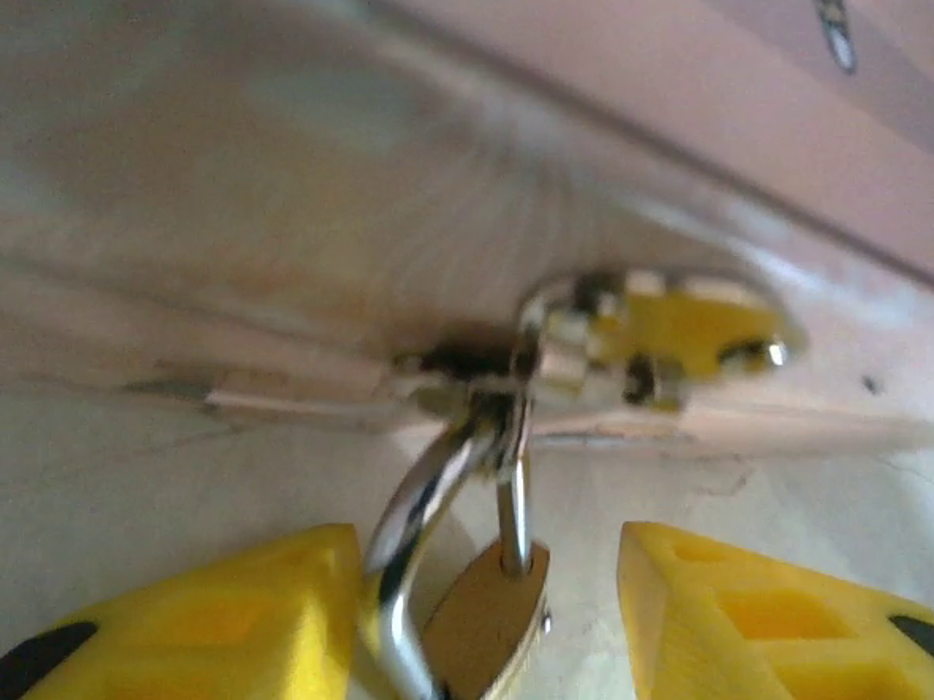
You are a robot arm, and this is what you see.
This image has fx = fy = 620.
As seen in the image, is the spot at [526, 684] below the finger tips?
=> yes
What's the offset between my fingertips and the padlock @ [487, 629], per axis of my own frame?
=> left 0.0 cm, down 0.1 cm, back 1.2 cm
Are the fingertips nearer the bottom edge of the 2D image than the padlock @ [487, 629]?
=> no
